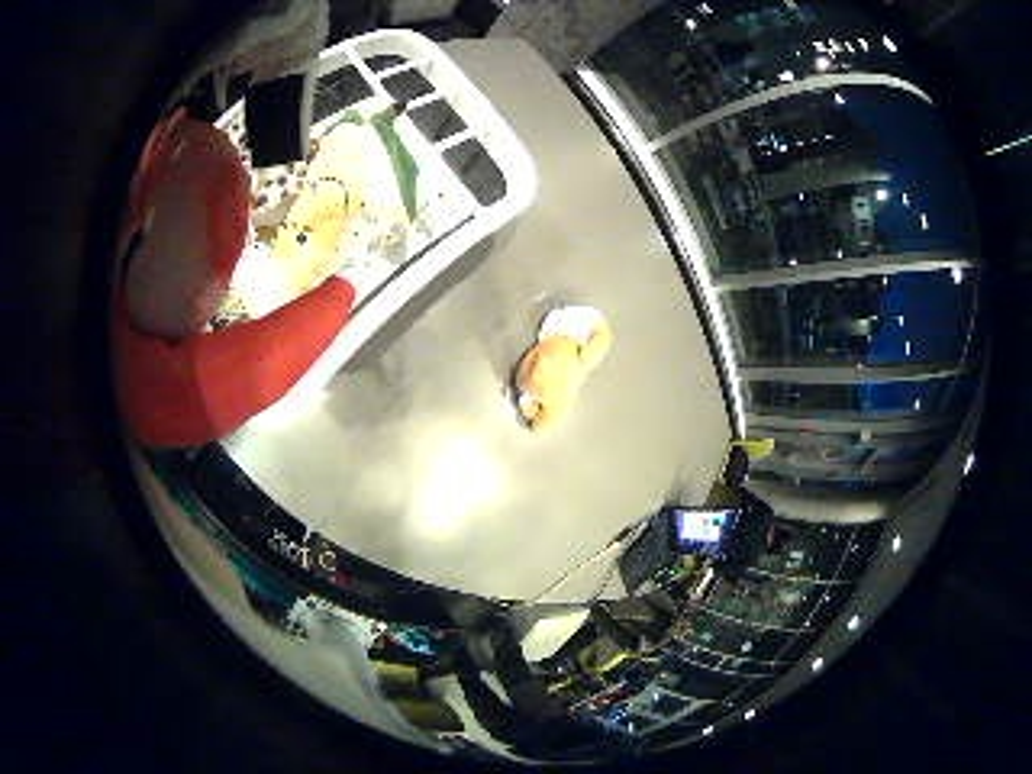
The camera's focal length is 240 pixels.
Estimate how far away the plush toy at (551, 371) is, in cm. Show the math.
Actual span ~ 19.6 cm
Edge pixels: (522, 418), (592, 309)
Span in the image = sqrt((592 - 522)**2 + (418 - 309)**2) = 130 px
Distance from the camera = focal length * actual span / span in the image = 240 * 19.6 / 130 = 36.2 cm
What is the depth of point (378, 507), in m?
0.231
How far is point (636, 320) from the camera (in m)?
0.542
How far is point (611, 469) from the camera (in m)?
0.485
